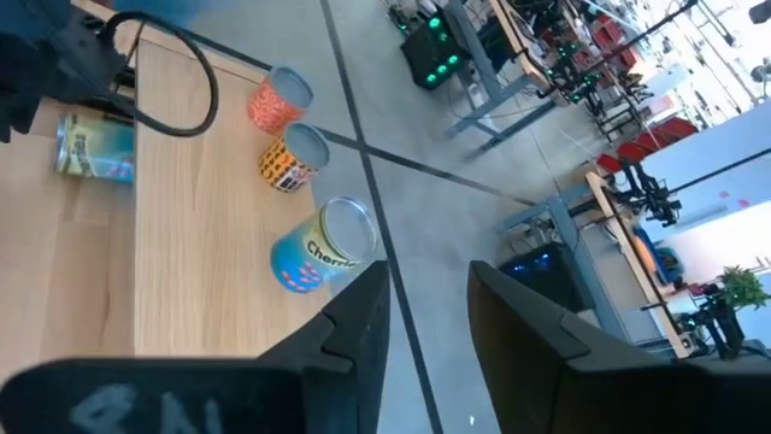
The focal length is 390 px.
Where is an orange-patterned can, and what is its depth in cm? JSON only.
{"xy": [295, 157], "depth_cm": 42.0}
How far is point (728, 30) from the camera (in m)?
3.980
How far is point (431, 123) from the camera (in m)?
3.366
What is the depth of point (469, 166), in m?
3.504
